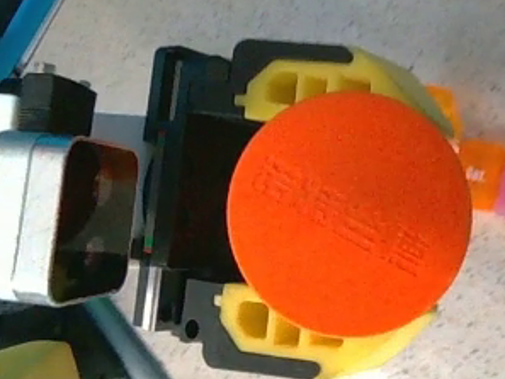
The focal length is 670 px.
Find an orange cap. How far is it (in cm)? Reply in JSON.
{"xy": [349, 206], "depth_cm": 13.2}
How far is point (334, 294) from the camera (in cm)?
13.2
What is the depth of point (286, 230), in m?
0.133
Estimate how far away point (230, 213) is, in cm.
13.5
